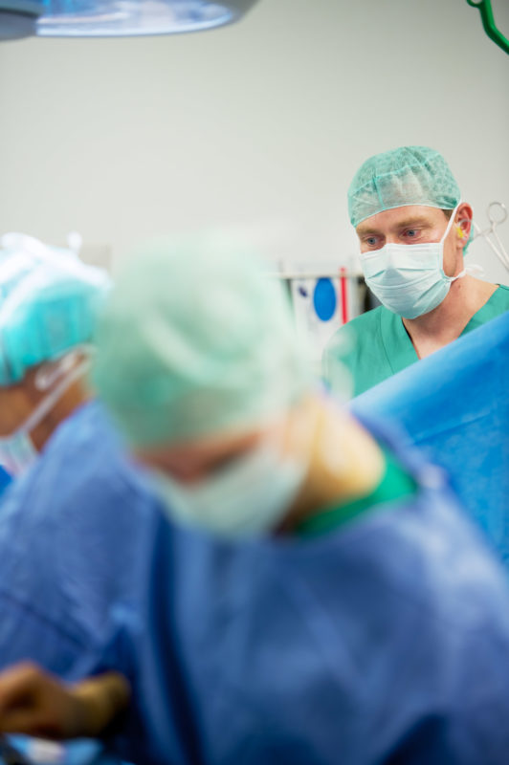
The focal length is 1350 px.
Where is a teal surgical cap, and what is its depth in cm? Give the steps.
Position in the image: (197, 344)
Endpoints: (94, 379), (289, 312)
Size in the image = √((289 - 94)² + (379 - 312)²) = 206 px
Actual size ≈ 22.0 cm
Distance from the camera = focal length · actual size / size in the image = 1350 · 22.0 / 206 = 144.2 cm
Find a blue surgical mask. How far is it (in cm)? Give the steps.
Position in the image: (236, 494)
Endpoints: (165, 508), (303, 479)
Size in the image = √((303 - 165)² + (508 - 479)²) = 141 px
Actual size ≈ 15.0 cm
Distance from the camera = focal length · actual size / size in the image = 1350 · 15.0 / 141 = 143.6 cm
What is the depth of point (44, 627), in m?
1.766
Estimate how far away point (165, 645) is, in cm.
162.2
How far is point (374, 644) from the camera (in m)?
1.496
